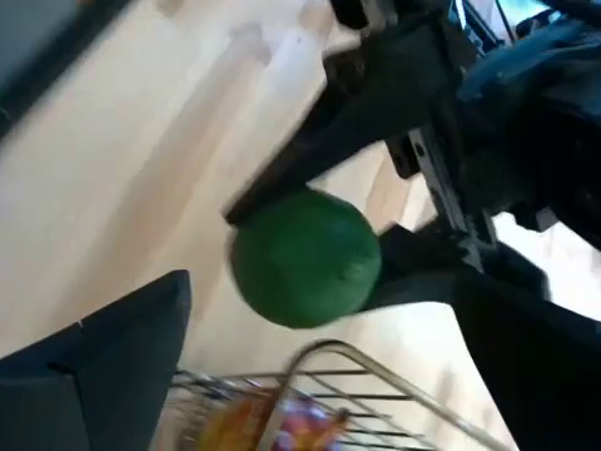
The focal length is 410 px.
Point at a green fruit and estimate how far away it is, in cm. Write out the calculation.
Position in the image: (306, 256)
Edge pixels: (240, 294), (371, 228)
Size in pixels = sqrt((371 - 240)**2 + (294 - 228)**2) = 147 px
Actual size ~ 4.9 cm
Distance = focal length * actual size / size in pixels = 410 * 4.9 / 147 = 13.7 cm
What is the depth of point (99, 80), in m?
0.245
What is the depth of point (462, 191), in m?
0.149
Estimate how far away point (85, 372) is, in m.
0.062
